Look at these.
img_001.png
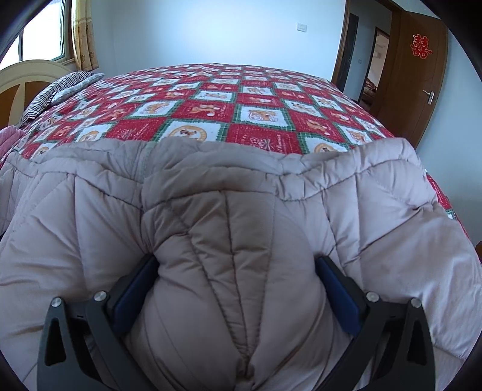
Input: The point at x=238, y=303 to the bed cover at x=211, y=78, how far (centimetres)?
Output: Approx. 61.7 cm.
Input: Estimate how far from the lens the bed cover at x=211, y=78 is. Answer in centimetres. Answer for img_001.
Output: Approx. 48.7 cm.
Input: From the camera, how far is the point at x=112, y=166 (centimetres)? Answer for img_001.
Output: Approx. 12.0 cm.
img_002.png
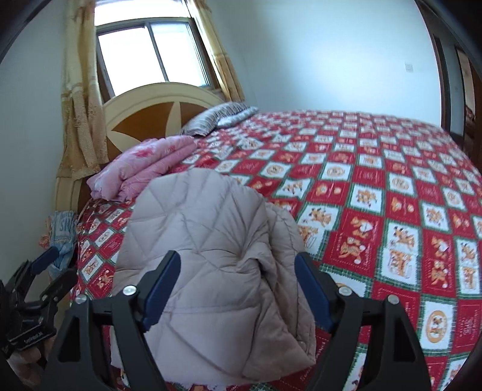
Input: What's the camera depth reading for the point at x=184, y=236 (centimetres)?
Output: Approx. 22.1 cm.
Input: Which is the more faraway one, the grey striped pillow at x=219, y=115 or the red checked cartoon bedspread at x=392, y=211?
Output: The grey striped pillow.
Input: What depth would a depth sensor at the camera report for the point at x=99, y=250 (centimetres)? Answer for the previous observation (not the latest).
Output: Approx. 8.6 cm.
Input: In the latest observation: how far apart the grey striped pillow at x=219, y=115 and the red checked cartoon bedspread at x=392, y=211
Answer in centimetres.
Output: Approx. 131.1 cm.
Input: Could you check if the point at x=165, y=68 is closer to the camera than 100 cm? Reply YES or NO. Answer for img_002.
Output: NO.
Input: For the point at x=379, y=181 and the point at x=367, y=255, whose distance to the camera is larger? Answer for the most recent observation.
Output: The point at x=379, y=181.
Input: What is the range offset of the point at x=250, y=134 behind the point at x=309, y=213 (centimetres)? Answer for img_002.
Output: Approx. 57.3 cm.
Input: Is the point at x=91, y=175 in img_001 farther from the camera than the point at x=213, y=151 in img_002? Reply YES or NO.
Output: NO.
